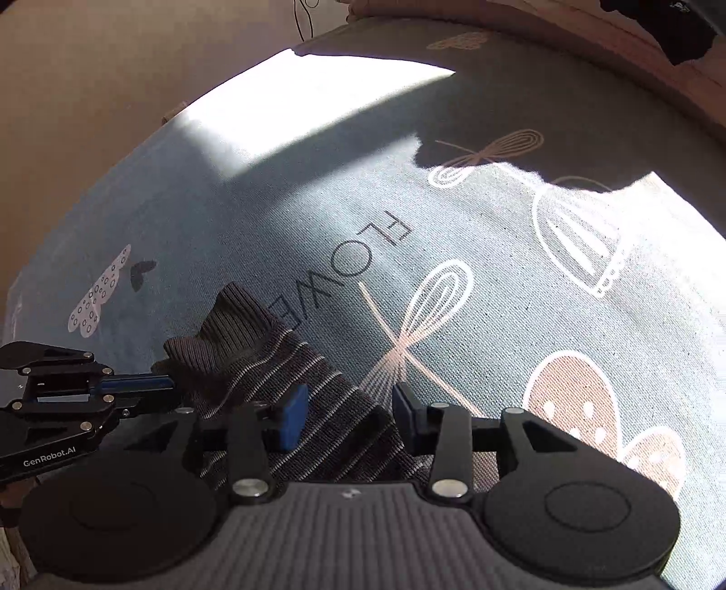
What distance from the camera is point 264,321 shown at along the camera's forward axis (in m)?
0.20

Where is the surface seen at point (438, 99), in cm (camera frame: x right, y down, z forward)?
(9.0, -21.9, 29.1)

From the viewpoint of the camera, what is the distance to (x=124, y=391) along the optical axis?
0.17m

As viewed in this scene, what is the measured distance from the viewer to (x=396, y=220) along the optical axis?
22.9 centimetres

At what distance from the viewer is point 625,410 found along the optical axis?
13.6 centimetres

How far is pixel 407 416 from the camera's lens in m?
0.11

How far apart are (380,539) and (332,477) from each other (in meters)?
0.13

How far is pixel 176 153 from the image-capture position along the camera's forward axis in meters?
0.40

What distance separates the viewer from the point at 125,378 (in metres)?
0.18

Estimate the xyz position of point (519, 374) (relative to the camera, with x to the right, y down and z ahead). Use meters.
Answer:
(0.091, 0.034, 0.165)

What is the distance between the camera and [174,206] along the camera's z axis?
326 millimetres

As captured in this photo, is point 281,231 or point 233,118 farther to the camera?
point 233,118

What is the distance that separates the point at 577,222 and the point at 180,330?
1.004ft

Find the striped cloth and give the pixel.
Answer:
(291, 381)

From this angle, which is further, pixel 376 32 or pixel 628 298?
pixel 376 32

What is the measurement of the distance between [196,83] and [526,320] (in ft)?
3.90

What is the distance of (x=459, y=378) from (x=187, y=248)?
0.26 m

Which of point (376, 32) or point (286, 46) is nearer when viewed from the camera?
point (376, 32)
